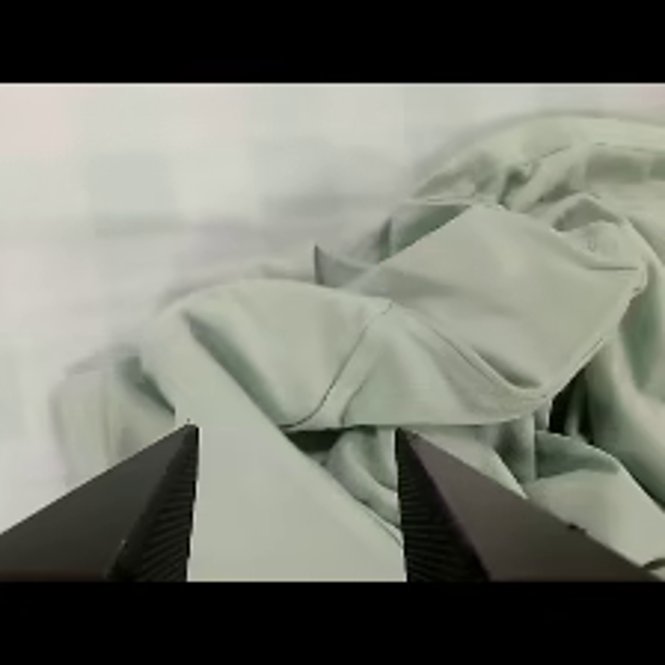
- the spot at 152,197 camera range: 12.8 in
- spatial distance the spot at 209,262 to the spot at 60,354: 3.1 in
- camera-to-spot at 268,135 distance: 13.5 in
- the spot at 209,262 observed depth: 13.0 in
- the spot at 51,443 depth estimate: 12.1 in
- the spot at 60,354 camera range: 12.2 in
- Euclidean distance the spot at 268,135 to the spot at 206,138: 1.2 in
